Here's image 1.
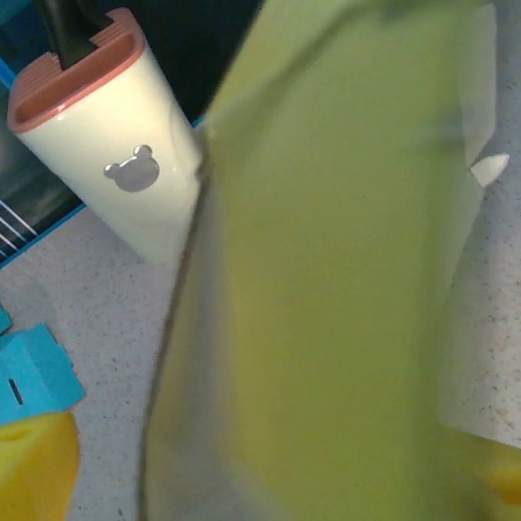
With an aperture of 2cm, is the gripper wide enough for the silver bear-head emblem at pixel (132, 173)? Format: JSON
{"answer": false}
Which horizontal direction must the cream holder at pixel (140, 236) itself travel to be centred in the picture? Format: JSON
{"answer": "right"}
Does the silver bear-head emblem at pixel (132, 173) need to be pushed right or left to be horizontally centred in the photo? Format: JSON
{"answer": "right"}
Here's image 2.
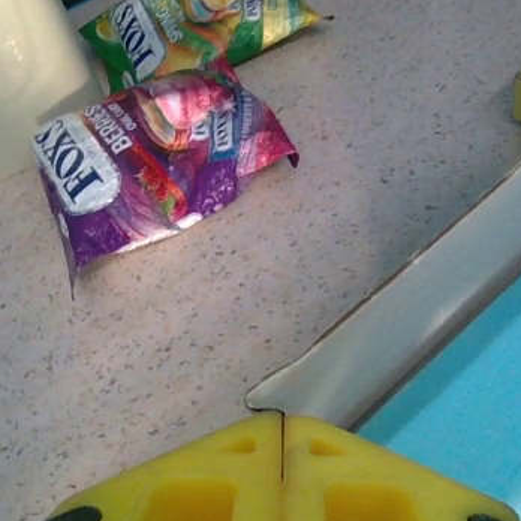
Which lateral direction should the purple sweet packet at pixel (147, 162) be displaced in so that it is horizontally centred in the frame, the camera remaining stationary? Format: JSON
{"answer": "right"}
